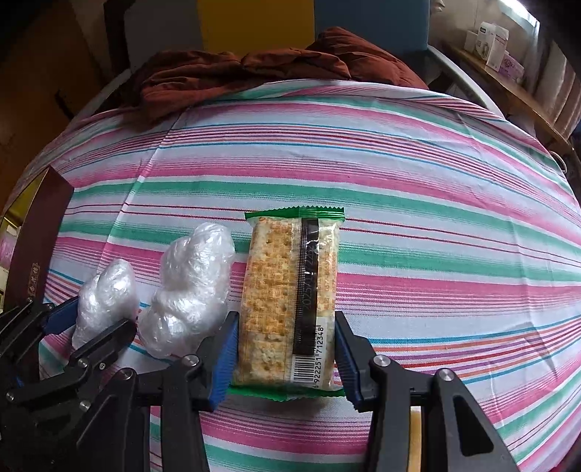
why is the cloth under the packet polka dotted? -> it isn't, the cloth is striped
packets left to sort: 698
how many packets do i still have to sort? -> you still have 698 packets to sort.
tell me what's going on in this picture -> a black gripper is reaching over a striped cloth where a clear-fronted food packet lies near some crumpled plastic bags.
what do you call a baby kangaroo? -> a joey
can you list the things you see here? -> food packet, crumpled plastic bags, striped cloth, brown fabric, black gripper
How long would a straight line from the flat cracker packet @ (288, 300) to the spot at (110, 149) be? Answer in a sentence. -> The spot at (110, 149) lies at a distance from the flat cracker packet @ (288, 300) of about 305 millimetres.
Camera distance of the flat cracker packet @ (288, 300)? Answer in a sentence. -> The flat cracker packet @ (288, 300) has a depth from the camera of 106 millimetres.
